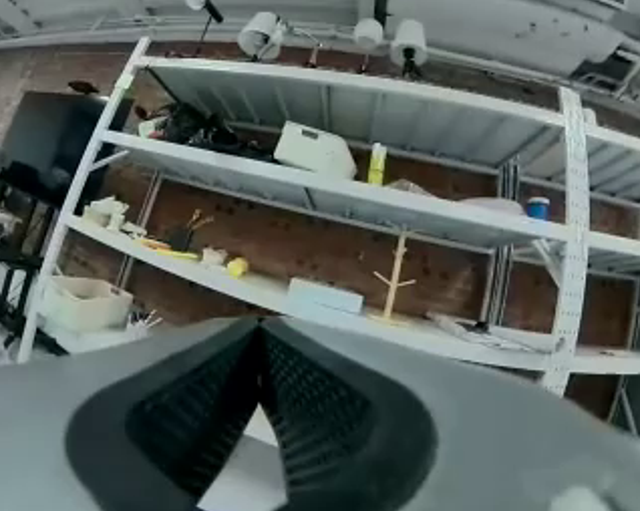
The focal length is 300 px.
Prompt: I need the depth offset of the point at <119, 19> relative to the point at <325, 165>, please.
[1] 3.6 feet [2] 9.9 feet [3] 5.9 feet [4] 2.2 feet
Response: [4] 2.2 feet

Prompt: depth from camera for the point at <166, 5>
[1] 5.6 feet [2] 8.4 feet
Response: [1] 5.6 feet

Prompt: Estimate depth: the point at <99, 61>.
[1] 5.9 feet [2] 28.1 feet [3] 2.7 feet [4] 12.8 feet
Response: [1] 5.9 feet

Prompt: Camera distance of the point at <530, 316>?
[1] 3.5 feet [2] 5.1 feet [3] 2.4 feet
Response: [2] 5.1 feet

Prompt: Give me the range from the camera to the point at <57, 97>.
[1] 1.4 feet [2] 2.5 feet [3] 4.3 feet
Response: [3] 4.3 feet

